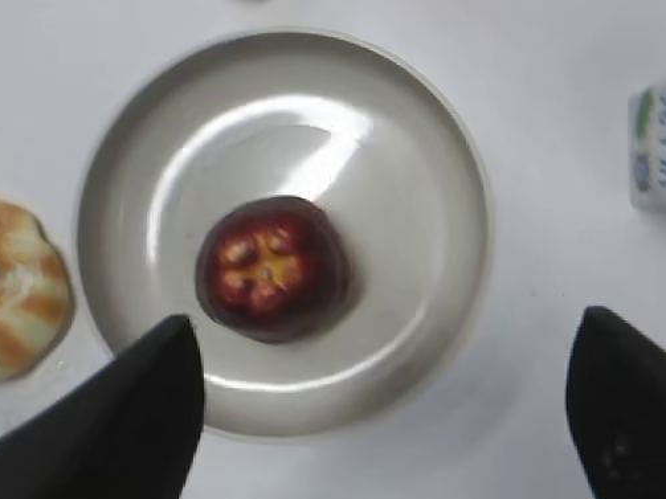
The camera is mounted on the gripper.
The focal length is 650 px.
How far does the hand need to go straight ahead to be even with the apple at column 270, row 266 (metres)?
About 0.149 m
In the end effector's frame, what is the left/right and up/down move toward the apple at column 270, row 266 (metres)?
0.049 m to the left; 0.056 m down
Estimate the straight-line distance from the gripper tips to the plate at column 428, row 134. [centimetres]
About 21.9 cm
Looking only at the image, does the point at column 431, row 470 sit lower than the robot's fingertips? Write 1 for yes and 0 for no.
1
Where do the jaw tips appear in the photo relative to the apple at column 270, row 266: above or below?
Below
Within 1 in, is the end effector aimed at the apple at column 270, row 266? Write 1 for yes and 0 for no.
0
